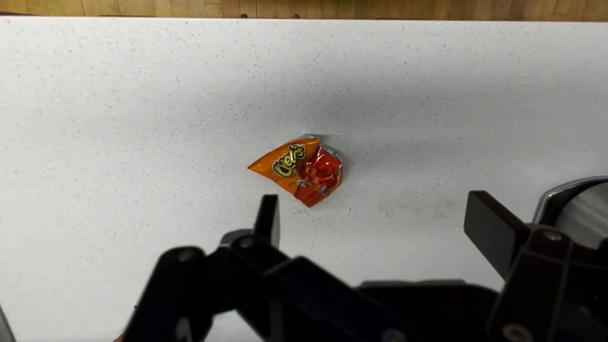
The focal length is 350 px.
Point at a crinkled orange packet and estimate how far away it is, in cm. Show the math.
Position in the image: (302, 165)
Opposite edges: (277, 148), (337, 187)
Span in the image = √((337 − 277)² + (187 − 148)²) = 72 px
Real span ≈ 10.6 cm
Distance = focal length × real span ÷ span in the image = 350 × 10.6 ÷ 72 = 51.5 cm
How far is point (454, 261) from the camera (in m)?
0.642
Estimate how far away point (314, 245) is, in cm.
60.0
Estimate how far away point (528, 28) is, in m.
0.477
